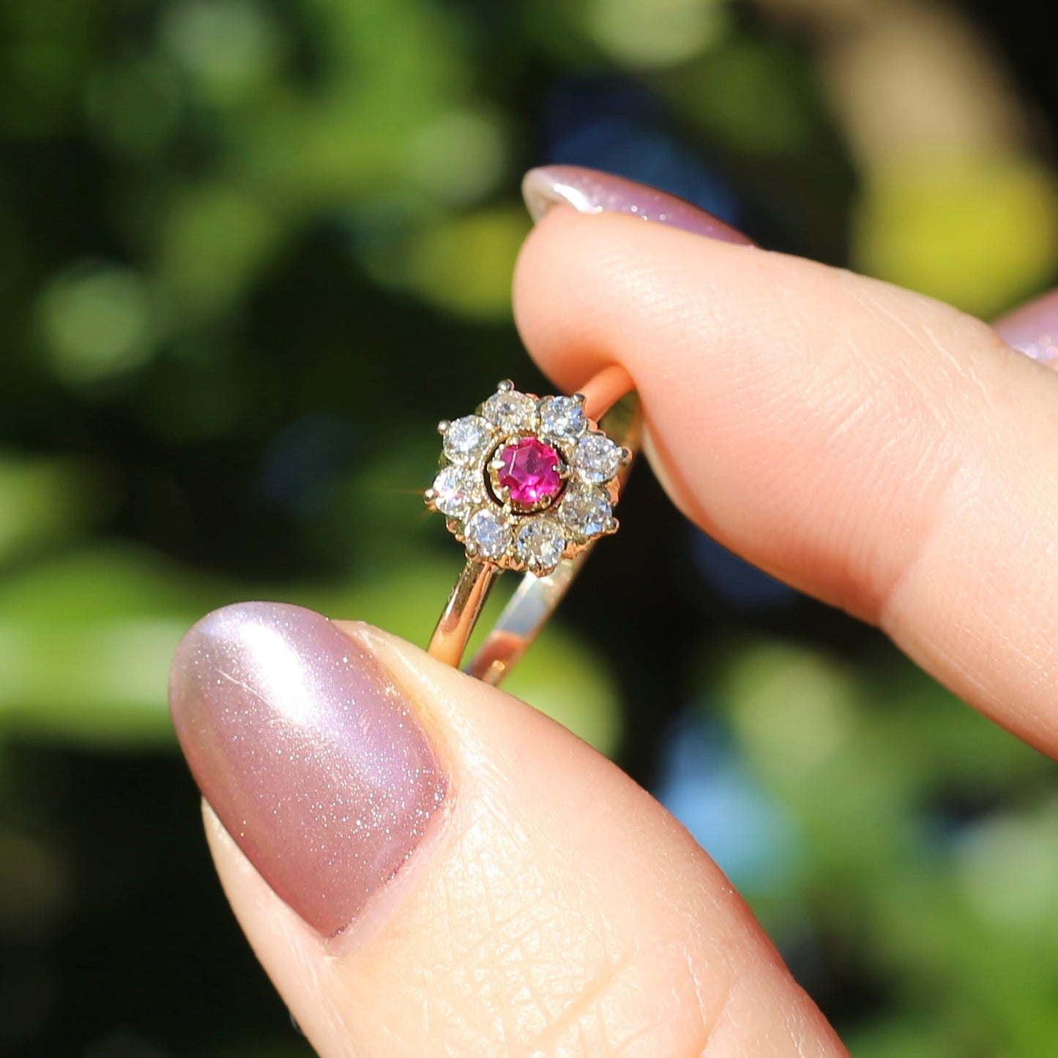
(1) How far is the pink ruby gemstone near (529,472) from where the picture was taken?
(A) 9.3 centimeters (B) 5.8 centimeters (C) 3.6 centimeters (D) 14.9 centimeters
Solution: (A)
